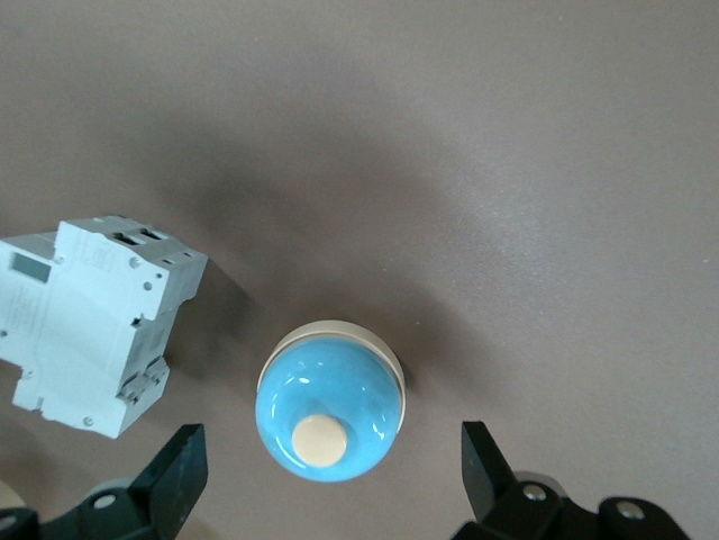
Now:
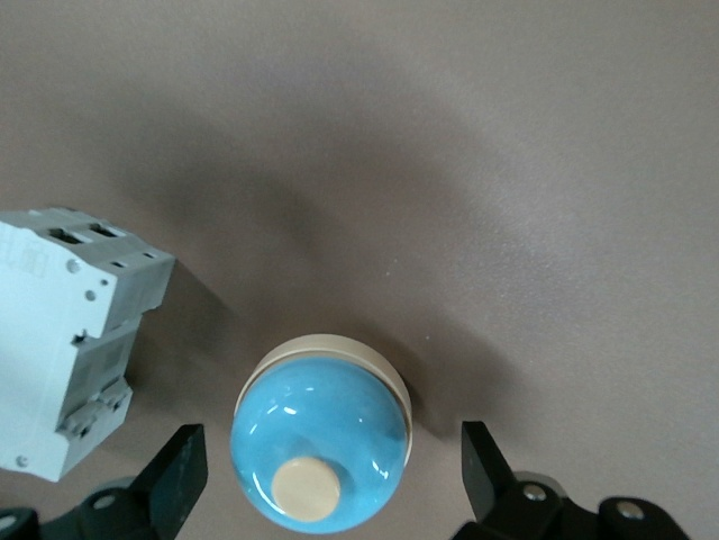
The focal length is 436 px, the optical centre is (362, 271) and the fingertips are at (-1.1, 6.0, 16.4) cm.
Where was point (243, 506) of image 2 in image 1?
[264, 465]
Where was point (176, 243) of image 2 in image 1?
[209, 245]
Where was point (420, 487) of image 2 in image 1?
[412, 451]
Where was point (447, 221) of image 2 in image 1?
[433, 226]
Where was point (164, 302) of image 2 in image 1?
[198, 293]
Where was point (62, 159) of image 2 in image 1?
[115, 175]
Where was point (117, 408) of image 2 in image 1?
[158, 383]
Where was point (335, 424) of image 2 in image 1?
[342, 391]
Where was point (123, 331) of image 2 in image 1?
[165, 317]
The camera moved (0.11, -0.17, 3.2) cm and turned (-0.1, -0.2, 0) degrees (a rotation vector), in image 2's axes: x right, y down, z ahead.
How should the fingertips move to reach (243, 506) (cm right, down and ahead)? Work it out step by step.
Match in image 1: (264, 465)
Lens distortion: small
With the camera's turn undone = (264, 465) rotated by (0.1, 0.2, 0) degrees = (266, 464)
Shift in y = 464 - 506 = -42 px
Pixels from centre = 464 - 271 = 193 px
Depth = (focal length * move down - pixels from centre * move ahead) / shift = (436 * (-0.17) - 193 * 3.2) / (-42) = (-74.12 - 617.6) / (-42) = -691.72 / (-42) = 16.5 cm
Right of the camera = (x - centre x) * depth / focal length = (243 - 362) * 16.5 / 436 = -4.5 cm
Down from the camera = (y - centre y) * depth / focal length = (506 - 271) * 16.5 / 436 = 8.9 cm
Offset = (right, down, depth) - fingertips = (-4.5, 8.9, 16.5) - (-1.1, 6.0, 16.4) = (-3.4, 2.9, 0.1) cm
Between the fingers? no
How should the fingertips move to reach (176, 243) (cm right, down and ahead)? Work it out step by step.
Match in image 1: (209, 245)
Lens distortion: small
With the camera's turn undone = (209, 245) rotated by (0.1, 0.2, 0) degrees = (211, 244)
Shift in x = 211 - 176 = 35 px
Pixels from centre = 211 - 362 = -151 px
Depth = (focal length * move right - pixels from centre * move ahead) / shift = (436 * 0.11 - (-151) * 3.2) / 35 = (47.96 - (-483.2)) / 35 = 531.16 / 35 = 15.2 cm
Right of the camera = (x - centre x) * depth / focal length = (176 - 362) * 15.2 / 436 = -6.5 cm
Down from the camera = (y - centre y) * depth / focal length = (243 - 271) * 15.2 / 436 = -1.0 cm
Offset = (right, down, depth) - fingertips = (-6.5, -1.0, 15.2) - (-1.1, 6.0, 16.4) = (-5.4, -7.0, -1.2) cm
Between the fingers? no
